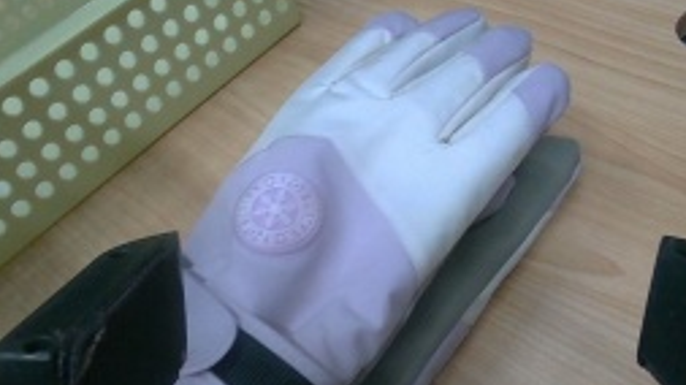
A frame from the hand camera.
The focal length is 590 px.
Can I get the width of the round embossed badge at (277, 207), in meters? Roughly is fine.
0.03 m
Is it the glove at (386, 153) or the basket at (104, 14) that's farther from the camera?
That would be the basket.
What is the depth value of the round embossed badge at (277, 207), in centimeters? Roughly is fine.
The camera is 19 cm from the round embossed badge at (277, 207).
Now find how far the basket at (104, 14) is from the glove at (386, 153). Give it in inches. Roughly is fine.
Just about 7 in.
